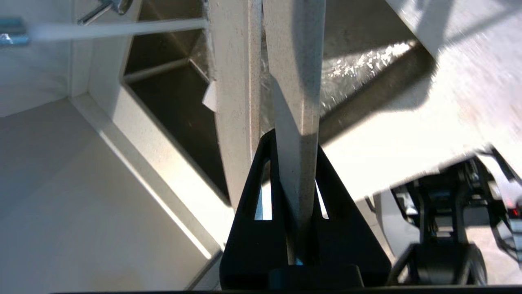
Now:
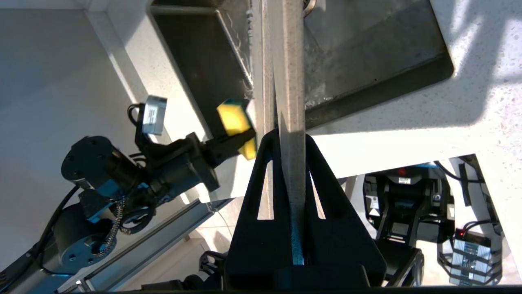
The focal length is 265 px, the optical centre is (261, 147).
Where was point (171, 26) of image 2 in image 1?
[151, 89]
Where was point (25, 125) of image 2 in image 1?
[30, 226]
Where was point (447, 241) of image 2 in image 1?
[502, 223]
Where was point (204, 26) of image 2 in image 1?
[184, 78]
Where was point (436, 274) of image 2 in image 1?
[502, 260]
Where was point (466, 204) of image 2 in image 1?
[509, 178]
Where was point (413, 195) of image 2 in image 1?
[447, 183]
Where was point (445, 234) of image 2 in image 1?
[497, 216]
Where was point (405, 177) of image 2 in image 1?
hidden
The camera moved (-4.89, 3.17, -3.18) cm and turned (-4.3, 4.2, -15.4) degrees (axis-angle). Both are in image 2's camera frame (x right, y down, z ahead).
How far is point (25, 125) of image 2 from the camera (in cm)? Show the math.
Same point in image 1: (30, 226)
Lens distortion: small
Corrected for the turn = (30, 226) rotated by (4.3, -4.2, 15.4) degrees = (-15, 140)
Parallax in x = -15 − 25 = -40 px
Pixels from centre = -15 − 261 = -276 px
Depth = (focal length × move right − pixels from centre × move ahead) / parallax = (265 × (-4.89) − (-276) × (-3.18)) / (-40) = (-1295.85 − 877.68) / (-40) = -2173.53 / (-40) = 54.3 cm
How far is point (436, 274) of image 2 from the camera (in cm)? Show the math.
Same point in image 1: (502, 260)
Lens distortion: small
Corrected for the turn = (502, 260) rotated by (4.3, -4.2, 15.4) degrees = (430, 283)
Parallax in y = 283 − 274 = 9 px, too small to triangulate
Depth by eye ≈ 125.1 cm
